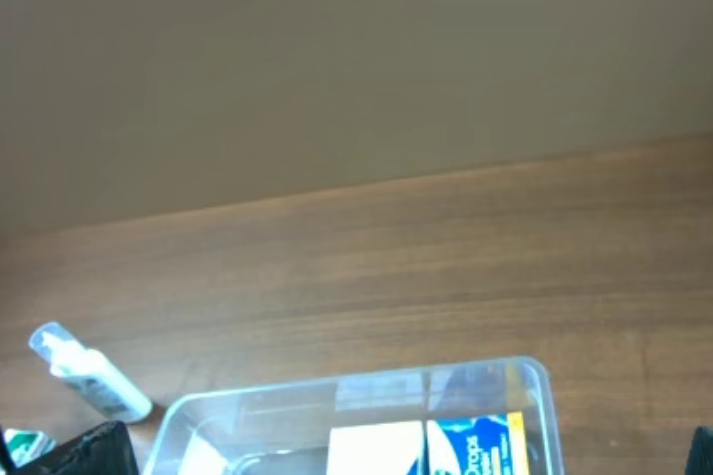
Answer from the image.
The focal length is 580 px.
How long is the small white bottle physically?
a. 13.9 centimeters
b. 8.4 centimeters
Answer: a
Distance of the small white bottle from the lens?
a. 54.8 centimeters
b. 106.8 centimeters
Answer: a
